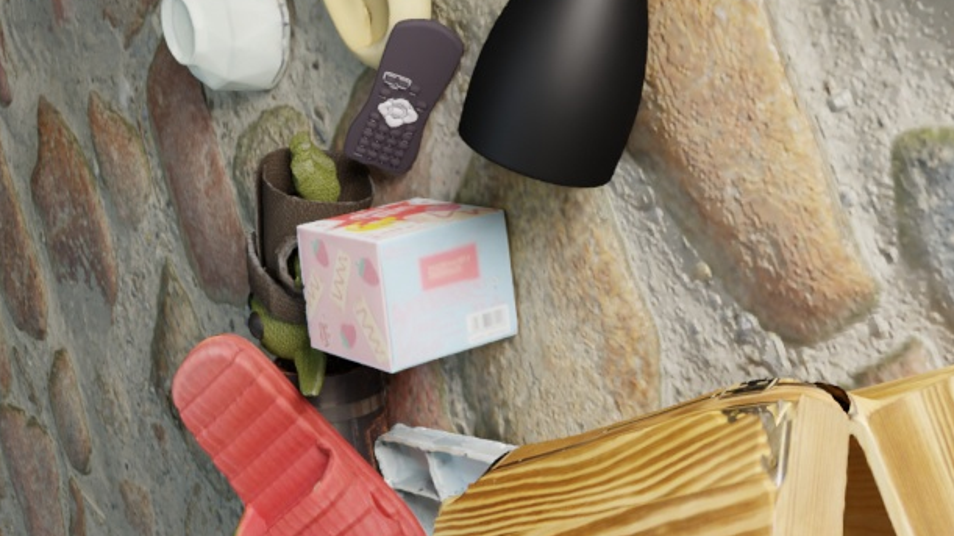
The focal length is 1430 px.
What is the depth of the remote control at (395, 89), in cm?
87.7
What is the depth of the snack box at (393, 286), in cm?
85.8
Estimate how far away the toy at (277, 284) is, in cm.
95.1
